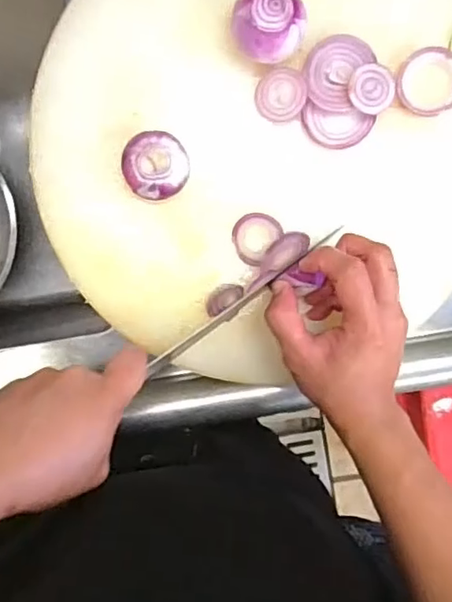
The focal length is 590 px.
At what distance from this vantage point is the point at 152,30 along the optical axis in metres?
0.441

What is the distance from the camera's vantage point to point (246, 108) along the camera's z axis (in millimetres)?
460

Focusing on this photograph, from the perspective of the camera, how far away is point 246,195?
46.7 cm

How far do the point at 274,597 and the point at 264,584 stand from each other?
12 millimetres

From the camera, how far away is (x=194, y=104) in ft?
1.499

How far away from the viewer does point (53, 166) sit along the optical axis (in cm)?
43.7

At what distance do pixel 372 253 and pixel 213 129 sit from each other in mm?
159

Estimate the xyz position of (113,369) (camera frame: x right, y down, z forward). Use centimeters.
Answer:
(-7.5, 4.6, 39.4)

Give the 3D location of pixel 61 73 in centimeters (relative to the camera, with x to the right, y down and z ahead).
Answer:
(-12.1, -16.7, 43.1)

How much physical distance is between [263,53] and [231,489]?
34.4 centimetres

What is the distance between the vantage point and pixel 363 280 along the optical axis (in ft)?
1.283

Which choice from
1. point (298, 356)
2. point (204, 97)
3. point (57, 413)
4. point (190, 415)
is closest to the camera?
point (57, 413)

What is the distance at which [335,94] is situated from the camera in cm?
43.7

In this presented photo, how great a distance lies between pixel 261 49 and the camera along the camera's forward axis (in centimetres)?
41.6

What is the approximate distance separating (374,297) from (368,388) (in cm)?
6.3

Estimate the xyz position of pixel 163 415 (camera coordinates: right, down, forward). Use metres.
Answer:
(-0.055, 0.100, 0.514)

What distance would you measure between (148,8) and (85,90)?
0.254 feet

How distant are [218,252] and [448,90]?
0.214 metres

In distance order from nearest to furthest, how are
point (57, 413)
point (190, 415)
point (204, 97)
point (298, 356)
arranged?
point (57, 413) < point (298, 356) < point (204, 97) < point (190, 415)

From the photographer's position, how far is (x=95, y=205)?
44.8cm

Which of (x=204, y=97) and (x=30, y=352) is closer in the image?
(x=204, y=97)

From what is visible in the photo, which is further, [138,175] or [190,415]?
[190,415]

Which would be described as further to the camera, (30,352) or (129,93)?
(30,352)
